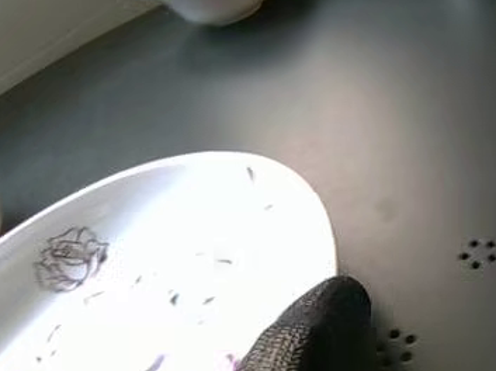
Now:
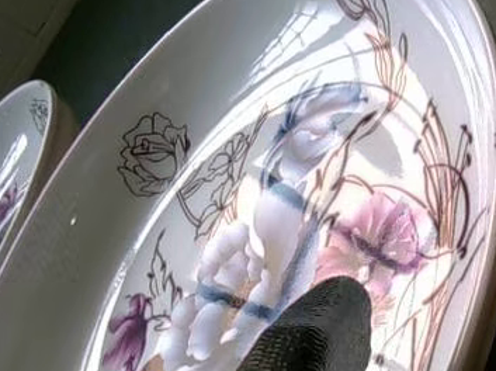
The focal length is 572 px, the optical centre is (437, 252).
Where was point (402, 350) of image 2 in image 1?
out of view
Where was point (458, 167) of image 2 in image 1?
hidden
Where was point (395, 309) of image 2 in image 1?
out of view
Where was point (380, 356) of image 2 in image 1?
out of view
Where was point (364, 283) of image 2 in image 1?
out of view
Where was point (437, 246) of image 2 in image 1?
out of view
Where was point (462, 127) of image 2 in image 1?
hidden
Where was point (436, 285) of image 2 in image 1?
out of view
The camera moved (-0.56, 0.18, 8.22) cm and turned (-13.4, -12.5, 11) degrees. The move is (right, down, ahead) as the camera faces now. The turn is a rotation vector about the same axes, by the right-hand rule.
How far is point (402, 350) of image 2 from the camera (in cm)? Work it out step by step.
Match in image 1: out of view, so can't triangulate
Estimated depth: about 12.5 cm
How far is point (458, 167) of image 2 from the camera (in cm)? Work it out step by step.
Match in image 1: hidden, so can't triangulate
Estimated depth: about 12.7 cm
